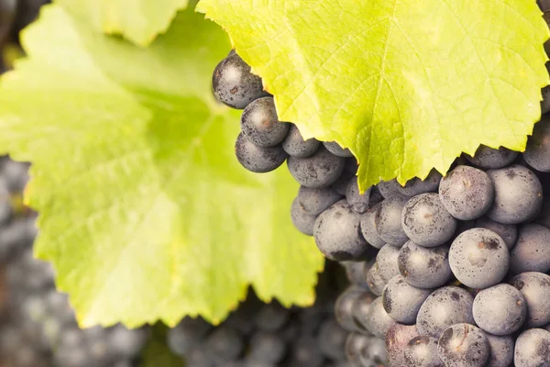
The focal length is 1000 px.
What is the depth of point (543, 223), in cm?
25.2
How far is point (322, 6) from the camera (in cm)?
24.7
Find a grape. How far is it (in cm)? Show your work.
Position in the image: (478, 258)
Endpoints: (455, 239), (502, 278)
Size in pixels = √((502 − 455)² + (278 − 239)²) = 61 px
Actual size ≈ 1.5 cm
Depth = focal length × actual size / size in pixels = 1000 × 1.5 / 61 = 24.6 cm
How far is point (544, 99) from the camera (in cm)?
23.9
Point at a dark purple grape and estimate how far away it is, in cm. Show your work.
Position in the image: (424, 265)
Endpoints: (397, 258), (452, 273)
Size in pixels = √((452 − 397)² + (273 − 258)²) = 57 px
Actual size ≈ 1.4 cm
Depth = focal length × actual size / size in pixels = 1000 × 1.4 / 57 = 24.6 cm
